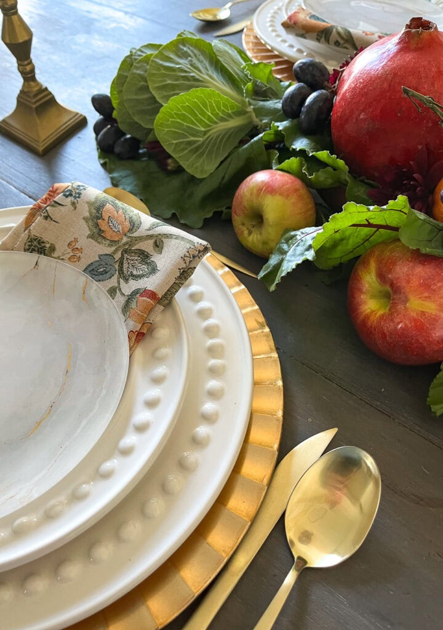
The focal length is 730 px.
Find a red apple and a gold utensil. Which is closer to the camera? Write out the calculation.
Red apple: pixel (270, 209), depth: about 68.3 cm
Gold utensil: pixel (145, 210), depth: about 76.8 cm
Comparison: 68.3 < 76.8
Answer: red apple
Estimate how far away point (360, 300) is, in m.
0.633
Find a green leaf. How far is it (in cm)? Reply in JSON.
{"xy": [185, 184], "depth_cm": 78.9}
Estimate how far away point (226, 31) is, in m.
1.068
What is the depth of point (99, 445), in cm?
53.3
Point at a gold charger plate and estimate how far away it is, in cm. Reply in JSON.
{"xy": [266, 54], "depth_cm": 90.8}
